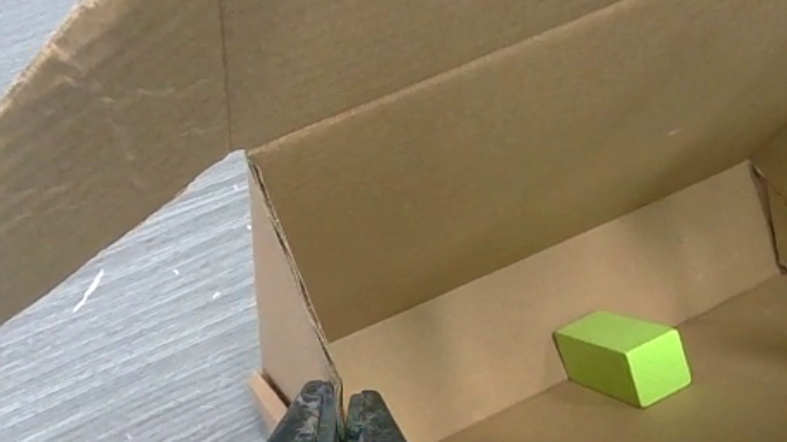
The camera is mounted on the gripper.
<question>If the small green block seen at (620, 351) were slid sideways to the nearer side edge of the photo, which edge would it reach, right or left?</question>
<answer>right</answer>
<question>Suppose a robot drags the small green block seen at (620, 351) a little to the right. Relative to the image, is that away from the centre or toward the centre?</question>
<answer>away from the centre</answer>
